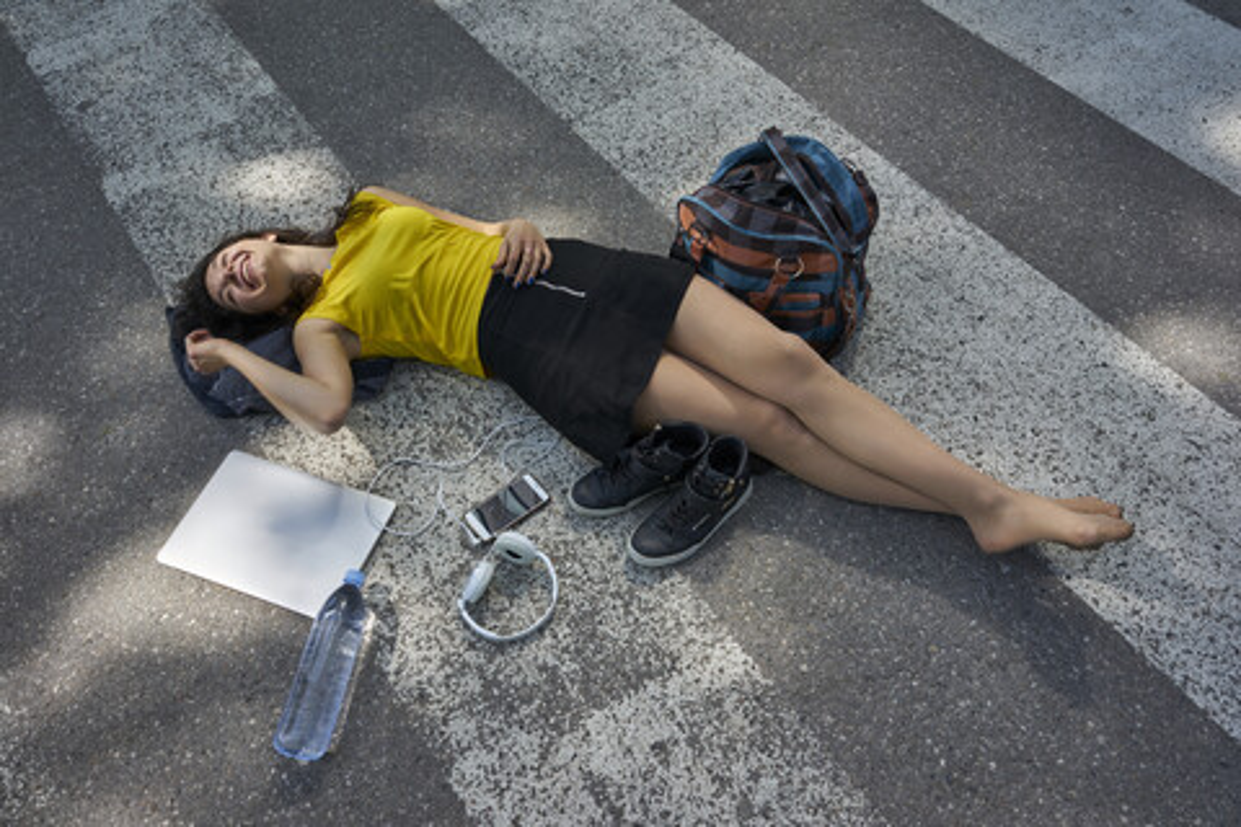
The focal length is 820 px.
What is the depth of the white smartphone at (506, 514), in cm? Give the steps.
Edge pixels: (467, 536), (541, 485)
Physical span across the view ≈ 28.8 cm
Span in the image = sqrt((541 - 467)^2 + (536 - 485)^2) = 90 px
Depth = focal length * physical span / span in the image = 820 * 28.8 / 90 = 262.4 cm
